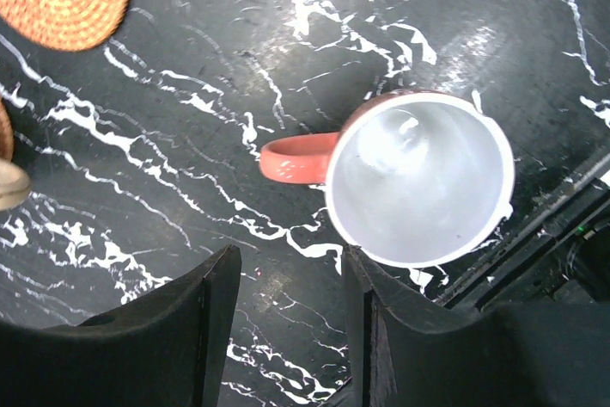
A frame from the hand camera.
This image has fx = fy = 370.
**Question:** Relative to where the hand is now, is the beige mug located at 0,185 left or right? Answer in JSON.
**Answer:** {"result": "left"}

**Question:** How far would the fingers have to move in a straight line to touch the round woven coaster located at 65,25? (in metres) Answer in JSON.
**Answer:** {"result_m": 0.225}

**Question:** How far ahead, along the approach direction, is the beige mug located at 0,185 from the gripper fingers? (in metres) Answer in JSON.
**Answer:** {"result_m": 0.077}

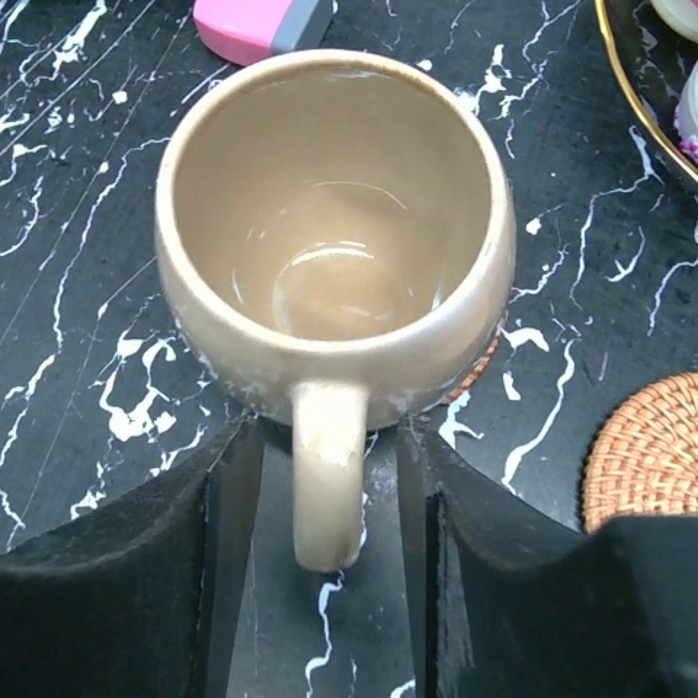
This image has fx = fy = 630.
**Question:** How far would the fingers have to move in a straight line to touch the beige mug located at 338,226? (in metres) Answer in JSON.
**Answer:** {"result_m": 0.084}

